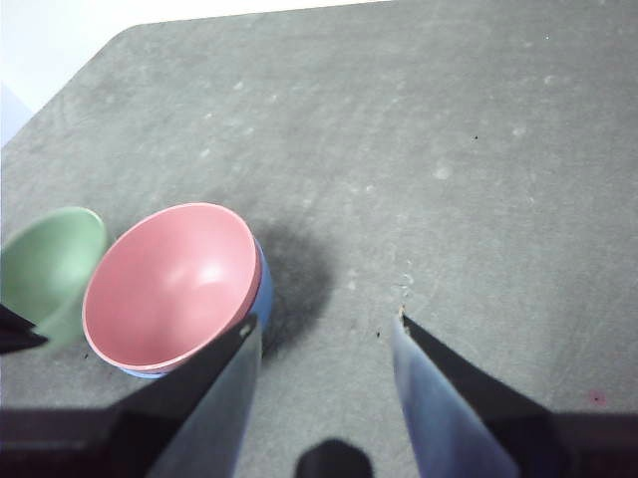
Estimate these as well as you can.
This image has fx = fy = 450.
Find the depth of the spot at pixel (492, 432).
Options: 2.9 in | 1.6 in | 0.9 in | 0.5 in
2.9 in
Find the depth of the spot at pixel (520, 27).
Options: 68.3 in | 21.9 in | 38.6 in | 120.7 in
21.9 in
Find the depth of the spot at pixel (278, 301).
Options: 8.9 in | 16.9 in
16.9 in
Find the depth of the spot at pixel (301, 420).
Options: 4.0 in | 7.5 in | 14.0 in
14.0 in
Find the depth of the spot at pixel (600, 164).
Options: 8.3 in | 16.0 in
16.0 in
